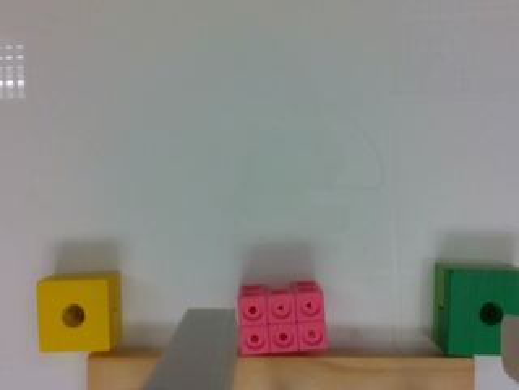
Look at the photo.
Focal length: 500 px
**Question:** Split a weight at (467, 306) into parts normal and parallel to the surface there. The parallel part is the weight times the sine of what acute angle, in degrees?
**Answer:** ~2 degrees

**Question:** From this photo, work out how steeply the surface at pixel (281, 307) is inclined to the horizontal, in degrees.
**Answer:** ~2 degrees

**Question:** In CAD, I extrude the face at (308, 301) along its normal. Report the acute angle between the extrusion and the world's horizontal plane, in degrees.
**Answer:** ~86 degrees

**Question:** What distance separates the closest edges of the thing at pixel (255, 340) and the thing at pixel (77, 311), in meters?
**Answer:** ~0.088 m

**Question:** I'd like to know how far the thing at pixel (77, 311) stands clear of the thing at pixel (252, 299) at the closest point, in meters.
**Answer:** ~0.088 m

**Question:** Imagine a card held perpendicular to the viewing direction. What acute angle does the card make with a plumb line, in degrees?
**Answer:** ~88 degrees

